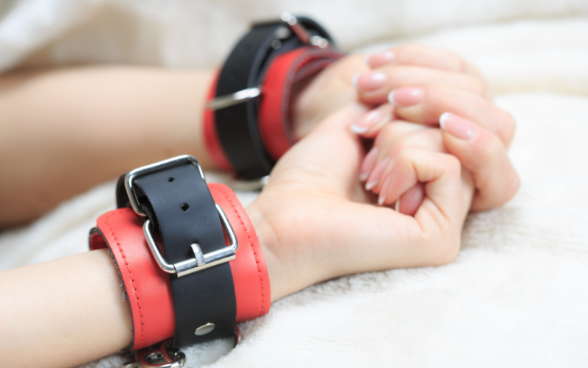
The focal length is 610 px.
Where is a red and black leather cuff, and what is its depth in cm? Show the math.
Location: (192, 283)
Opposite edges: (125, 176), (232, 333)
Apparent size = sqrt((232 - 125)**2 + (333 - 176)**2) = 190 px
Real size ~ 7.8 cm
Depth = focal length * real size / apparent size = 610 * 7.8 / 190 = 25.0 cm
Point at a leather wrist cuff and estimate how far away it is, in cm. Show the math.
Location: (157, 281)
Opposite edges: (91, 249), (266, 269)
Apparent size = sqrt((266 - 91)**2 + (269 - 249)**2) = 176 px
Real size ~ 7.3 cm
Depth = focal length * real size / apparent size = 610 * 7.3 / 176 = 25.3 cm
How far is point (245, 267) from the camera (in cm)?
25.8
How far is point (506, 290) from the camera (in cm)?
26.2
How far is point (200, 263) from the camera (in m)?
0.24
